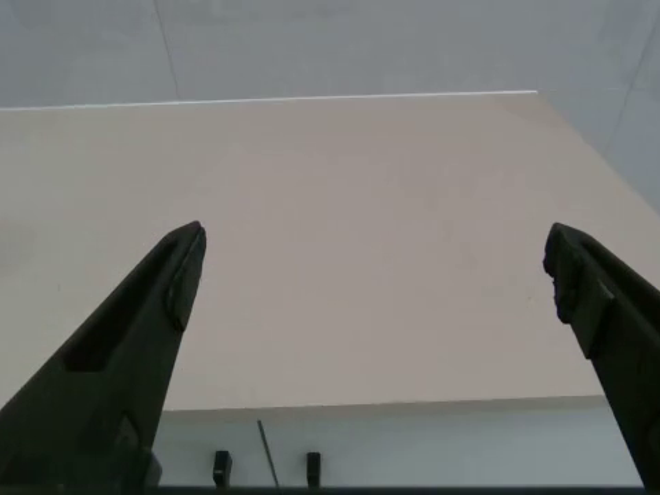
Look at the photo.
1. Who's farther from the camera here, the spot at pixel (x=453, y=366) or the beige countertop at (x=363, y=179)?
The beige countertop at (x=363, y=179).
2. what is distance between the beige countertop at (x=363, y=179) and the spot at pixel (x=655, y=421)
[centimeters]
46.5 cm.
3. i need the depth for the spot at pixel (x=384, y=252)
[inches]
17.2 in.
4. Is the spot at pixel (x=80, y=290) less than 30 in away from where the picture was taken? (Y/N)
Y.
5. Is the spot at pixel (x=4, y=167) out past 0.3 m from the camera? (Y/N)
Y.
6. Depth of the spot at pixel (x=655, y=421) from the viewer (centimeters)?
7.6 cm.
